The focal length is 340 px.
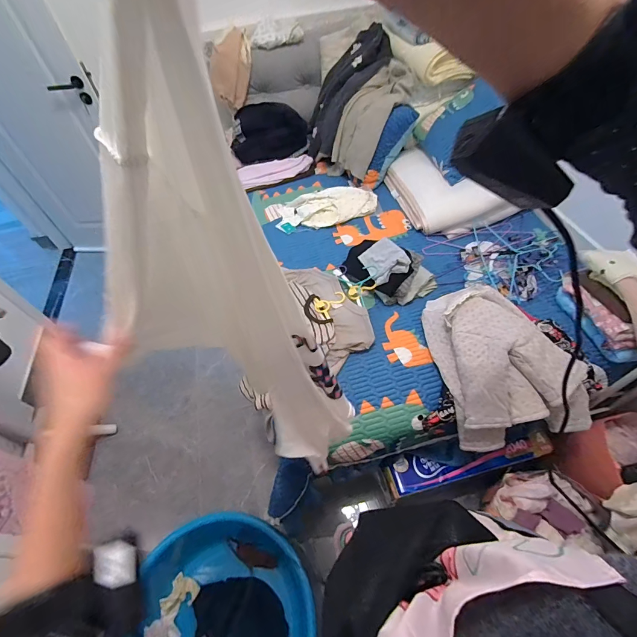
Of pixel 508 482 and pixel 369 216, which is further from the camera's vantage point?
pixel 369 216

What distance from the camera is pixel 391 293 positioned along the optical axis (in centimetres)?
113.0

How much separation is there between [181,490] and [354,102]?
68.75 inches

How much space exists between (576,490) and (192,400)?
4.759 feet

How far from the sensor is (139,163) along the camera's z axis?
0.763 ft

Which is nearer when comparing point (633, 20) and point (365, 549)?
point (633, 20)

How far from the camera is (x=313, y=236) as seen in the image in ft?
4.553

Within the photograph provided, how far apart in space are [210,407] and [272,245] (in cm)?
76.3

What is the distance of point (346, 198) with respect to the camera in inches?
56.02

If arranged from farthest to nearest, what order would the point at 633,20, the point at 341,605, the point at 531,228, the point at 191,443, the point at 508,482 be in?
the point at 191,443 → the point at 531,228 → the point at 508,482 → the point at 341,605 → the point at 633,20

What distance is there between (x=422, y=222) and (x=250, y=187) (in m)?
0.796

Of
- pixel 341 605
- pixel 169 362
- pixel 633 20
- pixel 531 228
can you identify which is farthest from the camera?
pixel 169 362

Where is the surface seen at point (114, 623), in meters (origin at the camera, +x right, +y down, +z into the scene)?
(-0.153, 0.229, 0.255)

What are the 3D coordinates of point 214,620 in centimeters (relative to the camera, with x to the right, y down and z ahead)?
(-32.5, 94.4, 105.9)

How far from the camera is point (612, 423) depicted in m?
1.071

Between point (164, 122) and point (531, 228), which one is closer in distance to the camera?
point (164, 122)

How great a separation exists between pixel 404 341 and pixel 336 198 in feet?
2.324

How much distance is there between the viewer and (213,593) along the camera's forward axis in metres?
1.096

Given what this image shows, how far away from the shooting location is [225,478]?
1361 mm

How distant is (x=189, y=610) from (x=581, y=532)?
1196 mm

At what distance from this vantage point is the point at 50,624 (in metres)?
0.236

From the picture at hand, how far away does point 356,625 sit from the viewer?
34.8 cm

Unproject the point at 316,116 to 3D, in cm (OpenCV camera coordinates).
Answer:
(-1.0, -98.0, 164.7)
